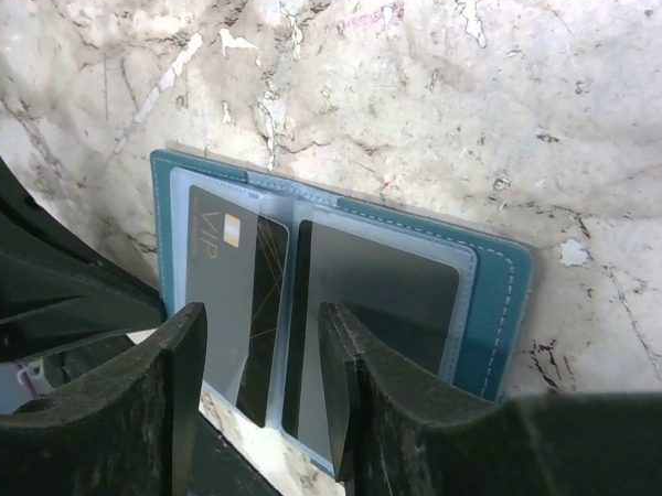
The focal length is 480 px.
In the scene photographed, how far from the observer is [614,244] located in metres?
0.110

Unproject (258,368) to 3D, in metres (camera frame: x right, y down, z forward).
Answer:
(-0.028, 0.046, 0.180)

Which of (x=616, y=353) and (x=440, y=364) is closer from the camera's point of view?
(x=616, y=353)

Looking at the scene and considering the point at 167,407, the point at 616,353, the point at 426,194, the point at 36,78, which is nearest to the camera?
the point at 167,407

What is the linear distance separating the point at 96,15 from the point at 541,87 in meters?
0.211

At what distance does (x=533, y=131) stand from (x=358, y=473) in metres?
0.084

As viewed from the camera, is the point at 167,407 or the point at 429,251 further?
the point at 429,251

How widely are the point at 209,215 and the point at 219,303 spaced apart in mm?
35

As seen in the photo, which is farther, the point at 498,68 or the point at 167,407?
the point at 498,68

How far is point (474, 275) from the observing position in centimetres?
12.5

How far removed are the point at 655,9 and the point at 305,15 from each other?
90 millimetres

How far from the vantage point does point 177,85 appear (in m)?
0.194

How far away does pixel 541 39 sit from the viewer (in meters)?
0.110

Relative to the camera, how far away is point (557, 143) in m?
0.113

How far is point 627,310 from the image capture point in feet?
0.364

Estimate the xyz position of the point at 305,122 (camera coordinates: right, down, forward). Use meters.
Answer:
(-0.009, -0.041, 0.156)

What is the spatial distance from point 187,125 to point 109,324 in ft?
0.333

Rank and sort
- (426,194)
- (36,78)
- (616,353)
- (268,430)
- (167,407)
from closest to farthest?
(167,407), (616,353), (426,194), (268,430), (36,78)

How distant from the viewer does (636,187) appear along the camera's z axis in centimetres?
10.5

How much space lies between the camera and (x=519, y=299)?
0.397 feet

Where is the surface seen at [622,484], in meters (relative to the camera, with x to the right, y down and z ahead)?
(0.018, 0.015, 0.032)

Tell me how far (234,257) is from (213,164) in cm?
3.9

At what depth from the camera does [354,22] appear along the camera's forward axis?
0.138 metres
